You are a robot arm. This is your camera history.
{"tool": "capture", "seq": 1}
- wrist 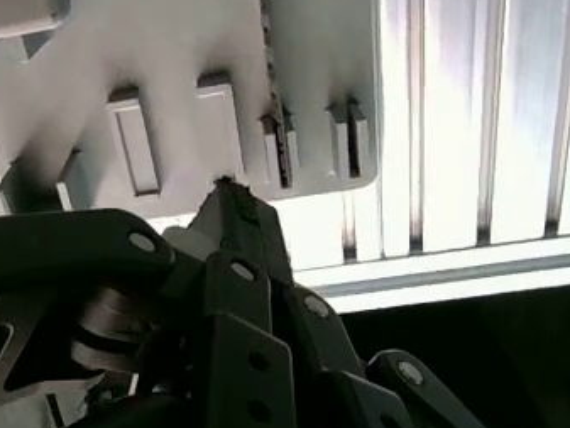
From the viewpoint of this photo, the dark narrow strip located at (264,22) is 13 inches away.
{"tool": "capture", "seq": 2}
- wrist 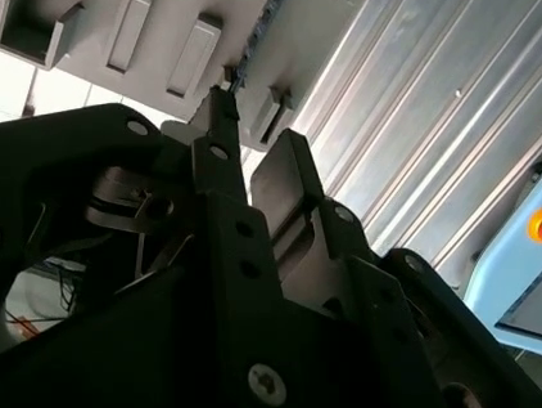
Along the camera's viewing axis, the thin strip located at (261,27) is 13 inches out.
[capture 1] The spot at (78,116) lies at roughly 14 inches from the camera.
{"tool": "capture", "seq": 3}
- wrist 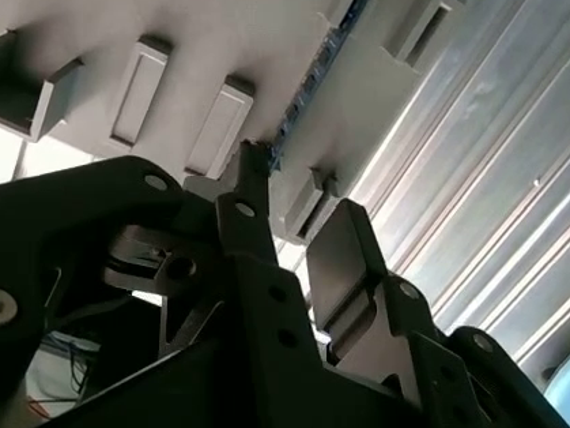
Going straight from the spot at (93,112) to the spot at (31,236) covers 9 inches.
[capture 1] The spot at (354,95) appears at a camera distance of 14 inches.
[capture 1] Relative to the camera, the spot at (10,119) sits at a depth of 14 inches.
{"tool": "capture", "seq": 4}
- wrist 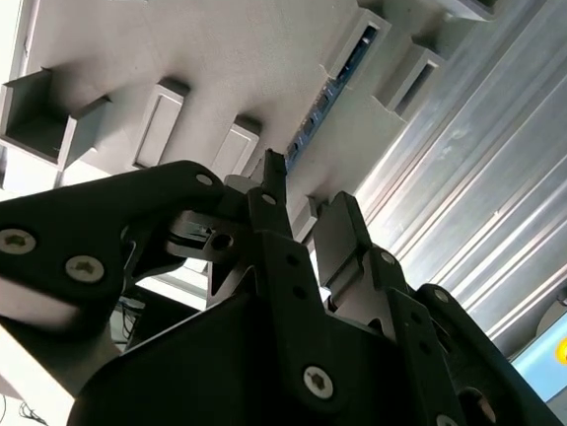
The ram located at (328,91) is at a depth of 8 inches.
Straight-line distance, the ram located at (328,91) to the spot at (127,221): 6 inches.
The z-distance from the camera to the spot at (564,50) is 9 inches.
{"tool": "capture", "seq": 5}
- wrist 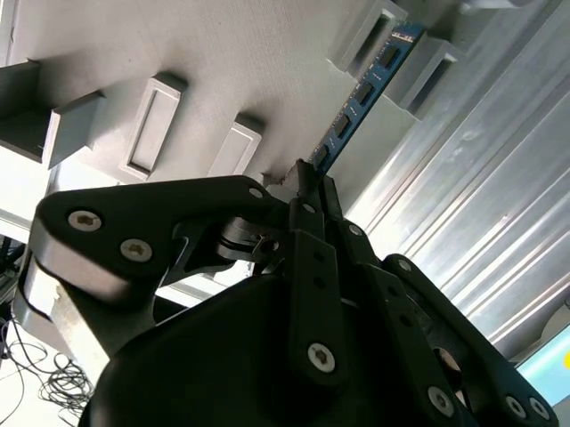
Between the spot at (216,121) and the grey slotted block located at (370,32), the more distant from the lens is the spot at (216,121).
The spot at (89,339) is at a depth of 3 inches.
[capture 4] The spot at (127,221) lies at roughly 3 inches from the camera.
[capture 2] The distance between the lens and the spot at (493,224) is 17 inches.
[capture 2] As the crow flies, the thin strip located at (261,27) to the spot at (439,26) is 5 inches.
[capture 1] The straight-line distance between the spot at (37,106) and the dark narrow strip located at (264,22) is 5 inches.
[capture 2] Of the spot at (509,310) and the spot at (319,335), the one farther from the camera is the spot at (509,310).
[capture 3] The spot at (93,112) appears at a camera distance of 11 inches.
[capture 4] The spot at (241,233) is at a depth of 4 inches.
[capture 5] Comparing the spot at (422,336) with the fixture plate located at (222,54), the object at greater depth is the fixture plate located at (222,54).
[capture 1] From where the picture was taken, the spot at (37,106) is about 14 inches away.
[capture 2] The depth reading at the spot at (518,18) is 14 inches.
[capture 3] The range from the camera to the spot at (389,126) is 12 inches.
